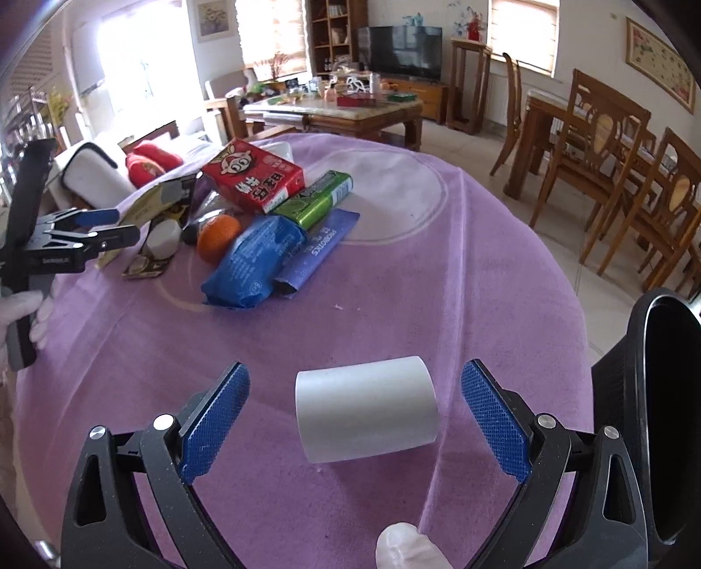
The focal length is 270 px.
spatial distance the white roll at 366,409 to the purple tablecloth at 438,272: 10.8 cm
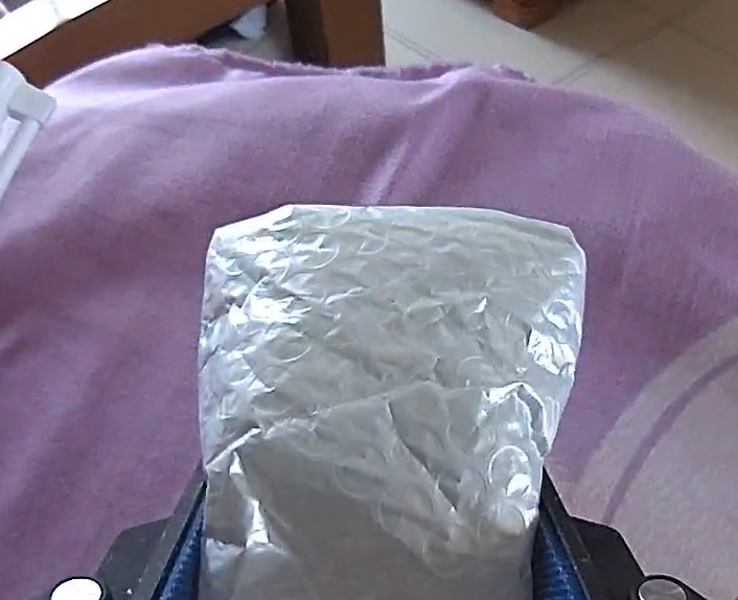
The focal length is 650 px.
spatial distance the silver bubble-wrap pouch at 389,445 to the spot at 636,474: 6.7 cm
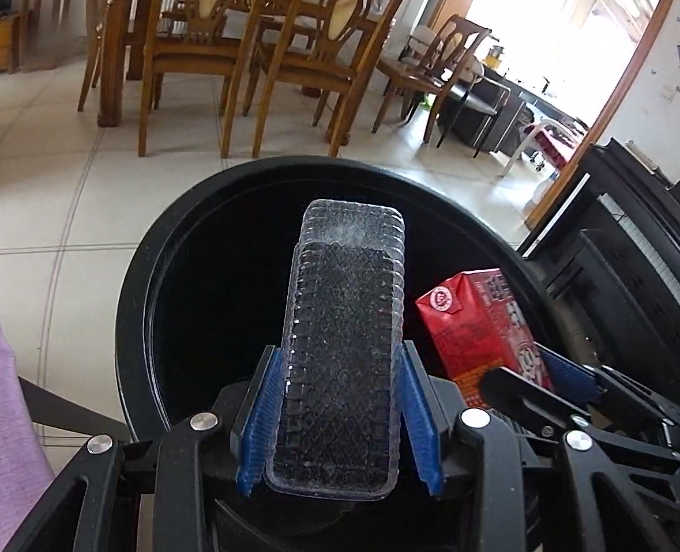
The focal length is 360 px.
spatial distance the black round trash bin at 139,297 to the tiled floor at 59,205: 128.6 cm
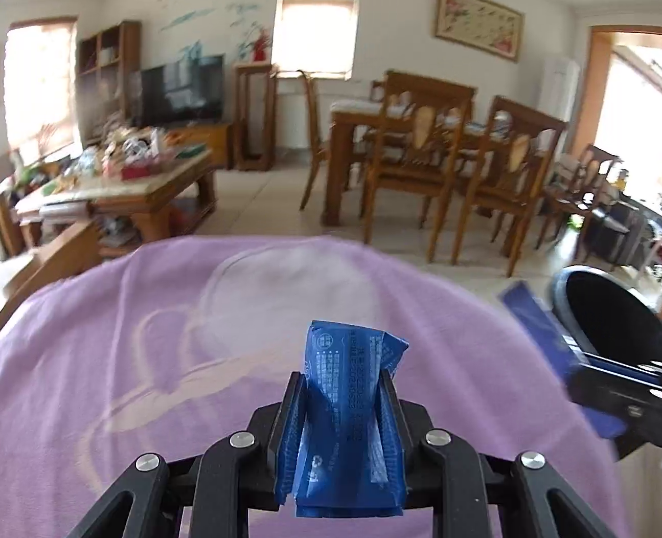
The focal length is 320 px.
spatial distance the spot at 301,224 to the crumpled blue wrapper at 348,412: 192.1 cm
